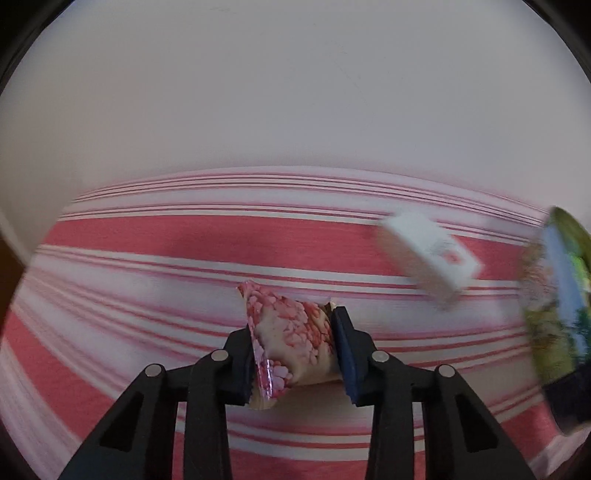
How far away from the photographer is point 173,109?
7.48 inches

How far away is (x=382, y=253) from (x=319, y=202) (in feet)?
0.226

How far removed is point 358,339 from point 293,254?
0.077 metres

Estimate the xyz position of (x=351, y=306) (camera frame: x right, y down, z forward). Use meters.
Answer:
(0.032, 0.035, 0.129)

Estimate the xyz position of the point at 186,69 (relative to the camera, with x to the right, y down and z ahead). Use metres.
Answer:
(-0.111, -0.179, 0.158)

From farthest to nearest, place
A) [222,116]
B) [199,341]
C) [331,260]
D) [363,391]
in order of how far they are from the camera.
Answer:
[222,116], [331,260], [199,341], [363,391]

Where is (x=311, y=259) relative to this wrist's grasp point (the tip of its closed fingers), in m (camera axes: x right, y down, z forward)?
(0.010, -0.027, 0.020)

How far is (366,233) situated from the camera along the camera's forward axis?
6.54 inches

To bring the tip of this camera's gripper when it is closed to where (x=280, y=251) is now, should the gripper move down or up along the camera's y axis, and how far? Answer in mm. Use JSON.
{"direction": "up", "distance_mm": 32}

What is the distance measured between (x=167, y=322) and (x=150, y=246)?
74 mm

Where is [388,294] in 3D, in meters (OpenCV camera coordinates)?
(0.058, 0.029, 0.133)

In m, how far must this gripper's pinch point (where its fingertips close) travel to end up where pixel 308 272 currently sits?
0.024

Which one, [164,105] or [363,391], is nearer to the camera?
[363,391]

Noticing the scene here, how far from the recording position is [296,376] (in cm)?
8.1

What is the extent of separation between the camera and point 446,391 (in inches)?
2.16

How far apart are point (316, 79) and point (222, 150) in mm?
129

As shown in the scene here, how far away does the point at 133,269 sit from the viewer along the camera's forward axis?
14.3cm

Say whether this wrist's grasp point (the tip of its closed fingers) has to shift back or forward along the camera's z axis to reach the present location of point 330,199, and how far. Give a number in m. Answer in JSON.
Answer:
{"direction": "forward", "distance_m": 0.062}

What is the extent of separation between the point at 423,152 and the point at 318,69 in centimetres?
15.0

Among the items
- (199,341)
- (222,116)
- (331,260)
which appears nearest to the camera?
(199,341)

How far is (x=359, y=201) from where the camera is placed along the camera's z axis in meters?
0.191

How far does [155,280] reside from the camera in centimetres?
13.7

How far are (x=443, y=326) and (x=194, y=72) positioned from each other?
302 millimetres

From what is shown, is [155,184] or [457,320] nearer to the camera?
[457,320]

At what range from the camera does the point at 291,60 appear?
0.516 ft

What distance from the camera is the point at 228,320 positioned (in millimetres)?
122

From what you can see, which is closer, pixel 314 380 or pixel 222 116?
pixel 314 380
